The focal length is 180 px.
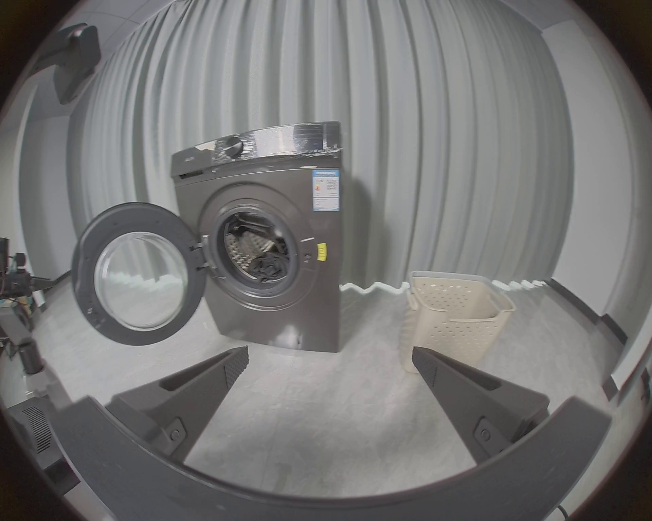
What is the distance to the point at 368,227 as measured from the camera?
0.979m

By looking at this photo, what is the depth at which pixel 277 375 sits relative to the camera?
618 mm

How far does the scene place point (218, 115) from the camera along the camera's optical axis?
0.789 metres

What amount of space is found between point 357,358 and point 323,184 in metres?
0.695

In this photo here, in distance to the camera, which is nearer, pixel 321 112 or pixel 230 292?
pixel 230 292

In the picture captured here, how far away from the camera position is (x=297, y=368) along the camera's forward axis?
657 millimetres

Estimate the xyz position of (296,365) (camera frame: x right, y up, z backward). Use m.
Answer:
(-0.126, -0.442, -0.670)

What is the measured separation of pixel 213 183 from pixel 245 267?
0.371 metres

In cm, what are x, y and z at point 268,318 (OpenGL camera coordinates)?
(-23.0, -23.3, -66.6)

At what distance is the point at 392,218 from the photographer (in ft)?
3.179

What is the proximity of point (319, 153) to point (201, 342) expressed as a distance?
3.246 ft

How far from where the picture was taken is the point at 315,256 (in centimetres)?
53.5

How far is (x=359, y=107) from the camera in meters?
0.721

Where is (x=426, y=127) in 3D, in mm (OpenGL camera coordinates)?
(545, 722, -726)

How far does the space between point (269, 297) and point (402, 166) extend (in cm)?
92.6

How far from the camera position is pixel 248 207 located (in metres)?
0.490

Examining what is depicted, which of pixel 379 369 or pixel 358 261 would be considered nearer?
pixel 379 369

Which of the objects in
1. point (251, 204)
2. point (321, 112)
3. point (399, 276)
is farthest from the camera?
point (399, 276)

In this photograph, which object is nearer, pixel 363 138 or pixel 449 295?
pixel 449 295

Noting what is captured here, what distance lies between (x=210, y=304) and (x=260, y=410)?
487mm

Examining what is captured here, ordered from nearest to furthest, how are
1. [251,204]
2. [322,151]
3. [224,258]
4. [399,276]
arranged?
[322,151] → [251,204] → [224,258] → [399,276]

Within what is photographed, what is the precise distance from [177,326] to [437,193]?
4.525 feet

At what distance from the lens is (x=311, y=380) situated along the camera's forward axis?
1.988 feet
